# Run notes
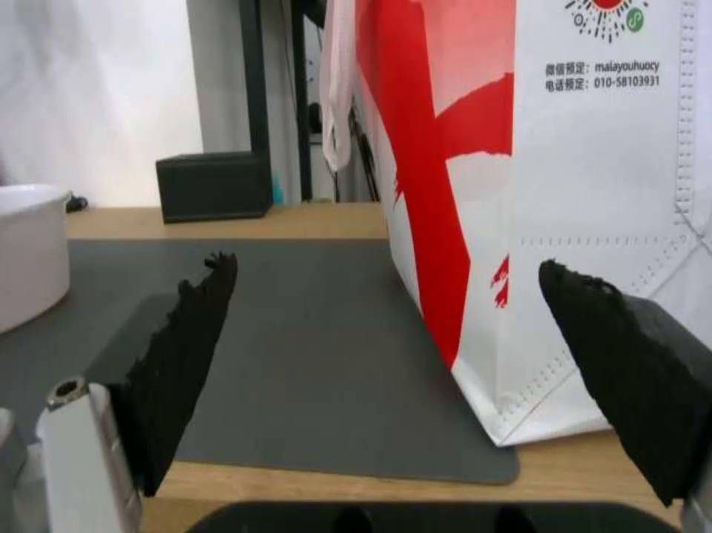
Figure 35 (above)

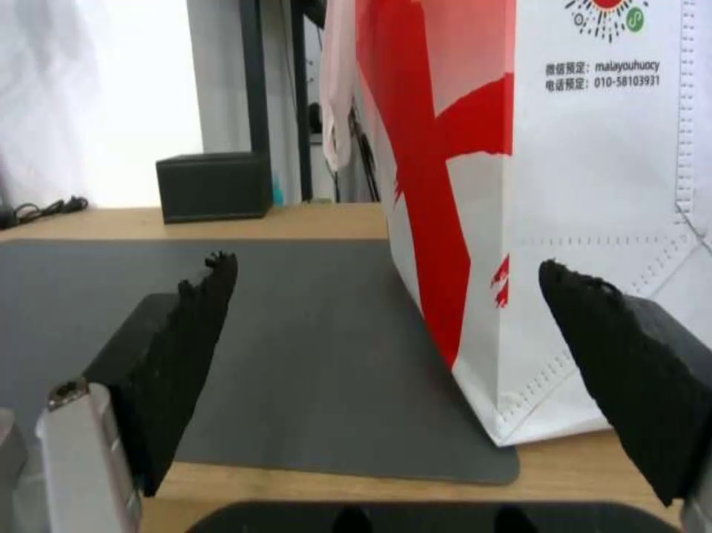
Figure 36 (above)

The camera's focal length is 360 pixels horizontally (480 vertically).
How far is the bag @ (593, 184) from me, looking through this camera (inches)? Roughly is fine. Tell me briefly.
It's 8 inches away.
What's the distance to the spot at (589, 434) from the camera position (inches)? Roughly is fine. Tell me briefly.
About 9 inches.
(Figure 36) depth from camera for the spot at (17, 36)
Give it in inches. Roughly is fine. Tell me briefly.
Depth: 32 inches.
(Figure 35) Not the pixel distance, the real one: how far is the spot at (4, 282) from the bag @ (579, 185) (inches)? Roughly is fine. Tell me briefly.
I'd say 19 inches.
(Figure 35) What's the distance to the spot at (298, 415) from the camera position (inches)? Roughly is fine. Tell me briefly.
I'd estimate 10 inches.
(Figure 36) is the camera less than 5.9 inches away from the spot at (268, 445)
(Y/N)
N
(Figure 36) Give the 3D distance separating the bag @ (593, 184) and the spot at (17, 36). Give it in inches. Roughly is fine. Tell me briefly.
Looks like 46 inches.
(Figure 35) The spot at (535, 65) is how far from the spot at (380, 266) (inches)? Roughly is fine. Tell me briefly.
I get 12 inches.
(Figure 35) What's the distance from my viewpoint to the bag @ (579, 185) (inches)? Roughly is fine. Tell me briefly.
Roughly 8 inches.
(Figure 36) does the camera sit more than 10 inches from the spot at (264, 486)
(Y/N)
N
